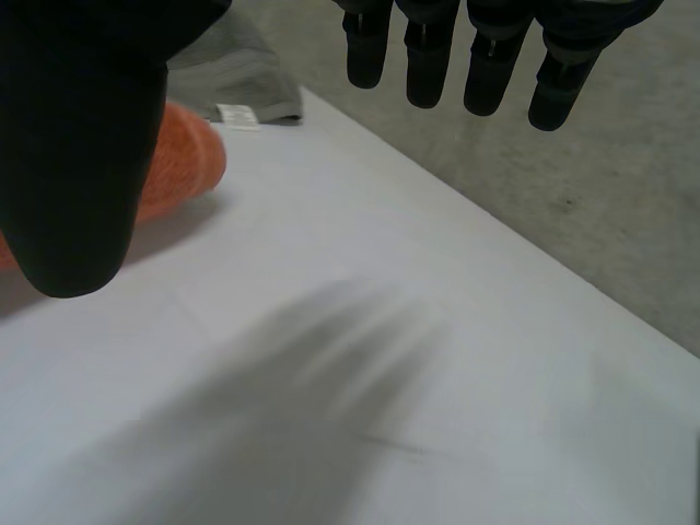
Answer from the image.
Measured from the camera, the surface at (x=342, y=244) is 0.372 m away.
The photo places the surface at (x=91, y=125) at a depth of 0.067 m.
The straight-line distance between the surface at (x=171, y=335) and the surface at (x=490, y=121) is 0.573 m.
